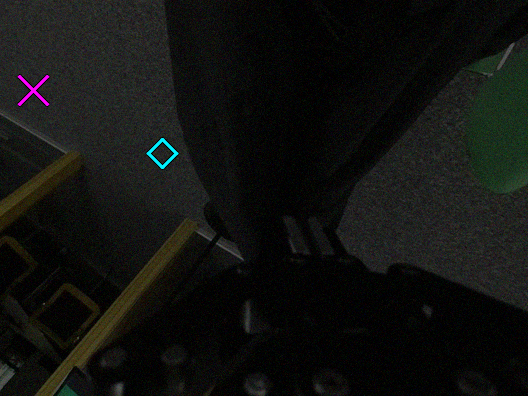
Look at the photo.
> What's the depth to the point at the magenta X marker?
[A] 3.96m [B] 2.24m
B
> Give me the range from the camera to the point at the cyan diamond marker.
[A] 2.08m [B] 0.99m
A
